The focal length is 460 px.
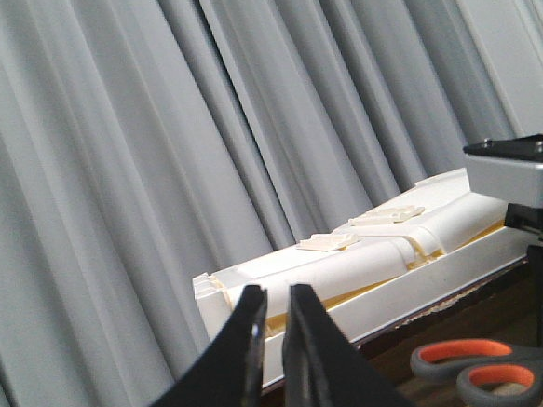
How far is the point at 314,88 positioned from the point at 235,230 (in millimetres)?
332

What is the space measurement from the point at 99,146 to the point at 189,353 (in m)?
0.409

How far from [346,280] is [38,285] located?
65.9cm

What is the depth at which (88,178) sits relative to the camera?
843 mm

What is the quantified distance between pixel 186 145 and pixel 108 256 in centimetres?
24.3

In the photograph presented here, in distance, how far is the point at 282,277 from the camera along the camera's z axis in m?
0.341

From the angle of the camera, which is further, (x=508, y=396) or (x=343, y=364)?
(x=508, y=396)

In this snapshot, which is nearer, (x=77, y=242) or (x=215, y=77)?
(x=77, y=242)

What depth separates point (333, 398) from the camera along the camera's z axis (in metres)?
0.069

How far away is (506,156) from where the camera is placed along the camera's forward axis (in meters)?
0.242

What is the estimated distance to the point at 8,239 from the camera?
0.798m

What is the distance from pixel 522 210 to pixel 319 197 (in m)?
0.604

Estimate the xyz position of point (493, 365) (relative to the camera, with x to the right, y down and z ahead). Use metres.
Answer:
(0.122, 0.089, 0.257)

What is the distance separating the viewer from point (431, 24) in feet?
3.508

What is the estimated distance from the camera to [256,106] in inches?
34.88

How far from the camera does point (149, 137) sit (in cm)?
86.0

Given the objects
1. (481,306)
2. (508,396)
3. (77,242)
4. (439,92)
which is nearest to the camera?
(508,396)

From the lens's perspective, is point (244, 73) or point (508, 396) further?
point (244, 73)

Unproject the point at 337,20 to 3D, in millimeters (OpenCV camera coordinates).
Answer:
(140, -390, 965)

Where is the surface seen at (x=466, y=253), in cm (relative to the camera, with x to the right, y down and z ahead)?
(14.9, 3.8, 35.3)

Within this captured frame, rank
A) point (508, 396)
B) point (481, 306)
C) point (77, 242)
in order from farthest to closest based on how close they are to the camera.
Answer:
point (77, 242) → point (481, 306) → point (508, 396)

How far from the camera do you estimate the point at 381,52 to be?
1.007 m

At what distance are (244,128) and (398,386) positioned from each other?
62.4cm
